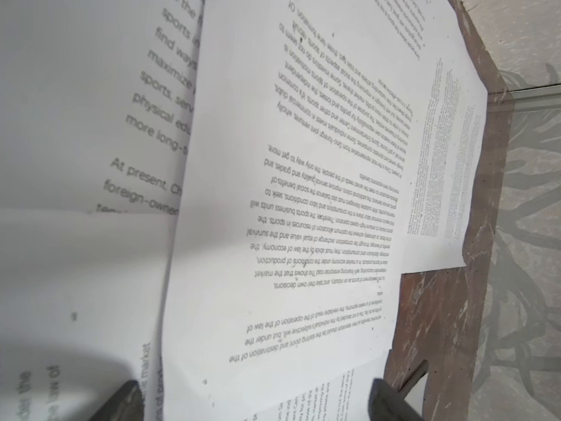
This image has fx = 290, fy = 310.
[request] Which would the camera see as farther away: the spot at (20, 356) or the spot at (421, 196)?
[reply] the spot at (421, 196)
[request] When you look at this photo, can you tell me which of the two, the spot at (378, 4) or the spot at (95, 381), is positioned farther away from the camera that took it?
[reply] the spot at (378, 4)
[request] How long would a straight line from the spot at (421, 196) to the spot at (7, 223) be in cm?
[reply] about 28.1cm
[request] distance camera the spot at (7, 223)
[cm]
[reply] about 6.4cm
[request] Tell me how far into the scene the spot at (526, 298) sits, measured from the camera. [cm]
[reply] about 61.5cm
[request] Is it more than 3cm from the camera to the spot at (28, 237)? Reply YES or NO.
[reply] YES
